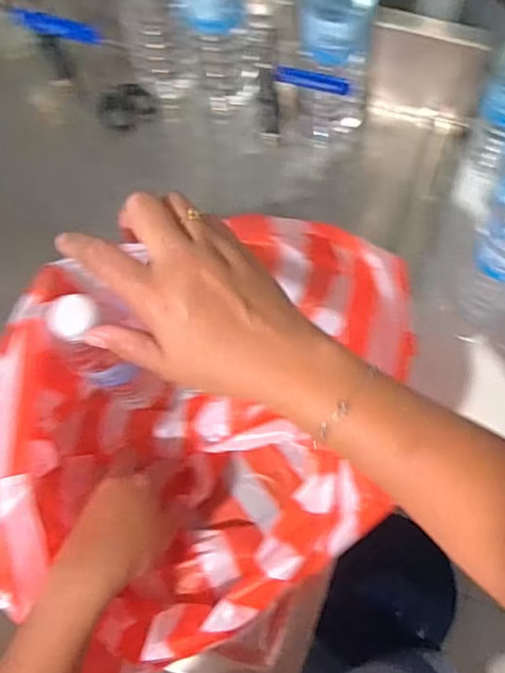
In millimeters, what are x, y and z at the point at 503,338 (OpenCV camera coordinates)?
(257, 4, 616)

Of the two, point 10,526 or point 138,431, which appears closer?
point 10,526

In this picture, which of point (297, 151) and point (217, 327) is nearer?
point (217, 327)

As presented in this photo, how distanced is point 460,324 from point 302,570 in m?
0.314

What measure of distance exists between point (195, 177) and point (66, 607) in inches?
20.22

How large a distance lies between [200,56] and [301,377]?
45.0 centimetres

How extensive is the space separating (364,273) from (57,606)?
0.310 metres

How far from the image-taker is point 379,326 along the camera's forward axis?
424 mm

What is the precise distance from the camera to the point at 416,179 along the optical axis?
2.169 ft

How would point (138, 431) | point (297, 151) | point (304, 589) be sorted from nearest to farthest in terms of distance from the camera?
point (304, 589)
point (138, 431)
point (297, 151)

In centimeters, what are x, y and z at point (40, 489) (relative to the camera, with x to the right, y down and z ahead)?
(-18.5, 13.6, 53.7)

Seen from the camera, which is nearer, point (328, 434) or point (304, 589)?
point (328, 434)

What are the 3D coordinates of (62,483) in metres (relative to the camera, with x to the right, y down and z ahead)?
(-0.171, 0.134, 0.550)

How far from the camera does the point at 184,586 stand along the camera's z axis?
1.640 ft

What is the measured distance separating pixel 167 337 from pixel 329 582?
0.286 metres

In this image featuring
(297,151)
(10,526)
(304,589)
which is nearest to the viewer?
(10,526)

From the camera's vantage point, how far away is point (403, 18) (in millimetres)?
615

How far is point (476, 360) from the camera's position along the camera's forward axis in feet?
1.996

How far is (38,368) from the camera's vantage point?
457 millimetres

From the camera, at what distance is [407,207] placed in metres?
0.657

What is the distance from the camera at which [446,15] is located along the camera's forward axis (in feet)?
1.991

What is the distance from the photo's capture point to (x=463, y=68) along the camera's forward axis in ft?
2.058

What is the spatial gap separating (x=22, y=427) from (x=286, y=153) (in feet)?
1.416
